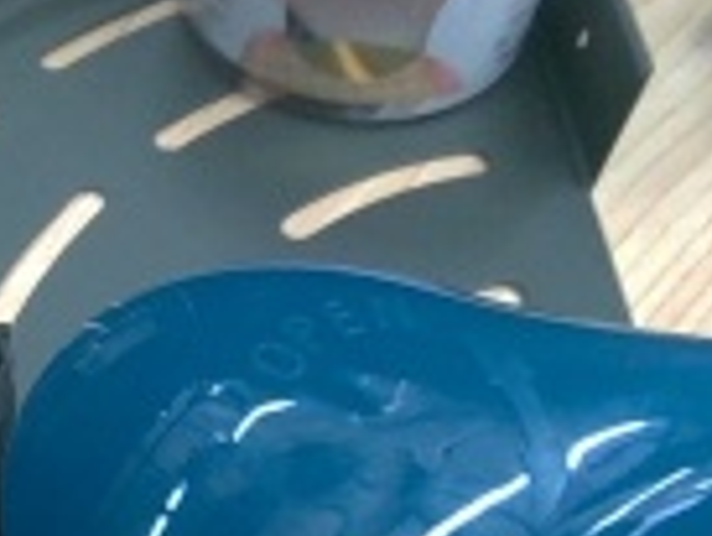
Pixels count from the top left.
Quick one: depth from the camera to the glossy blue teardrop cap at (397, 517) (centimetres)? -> 7.1
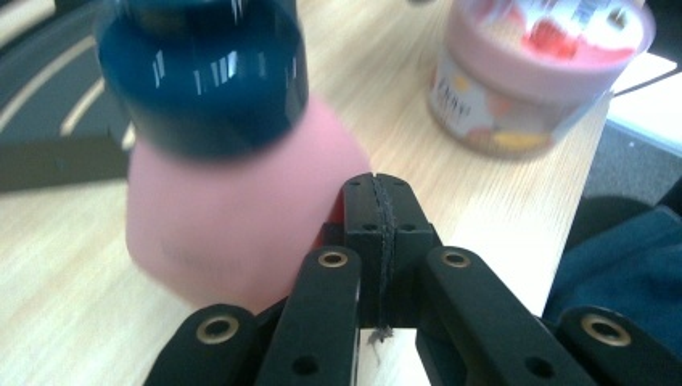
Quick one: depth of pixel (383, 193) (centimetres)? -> 10.2
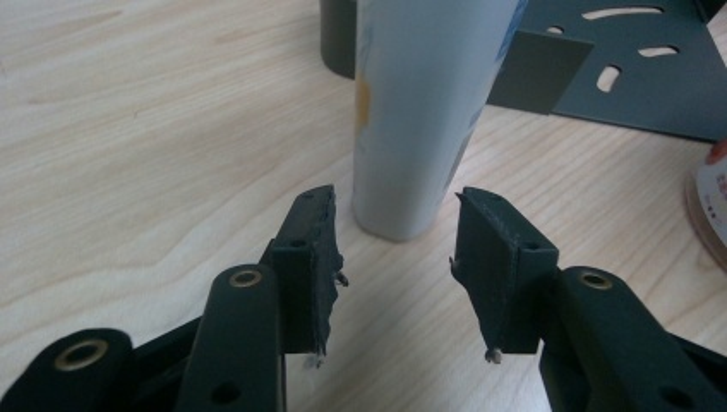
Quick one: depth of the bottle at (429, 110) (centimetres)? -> 9.2
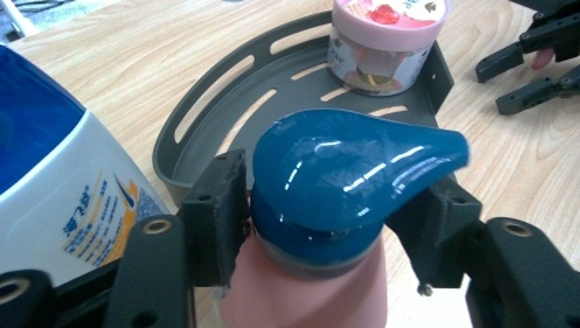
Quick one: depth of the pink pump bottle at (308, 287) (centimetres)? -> 8.7
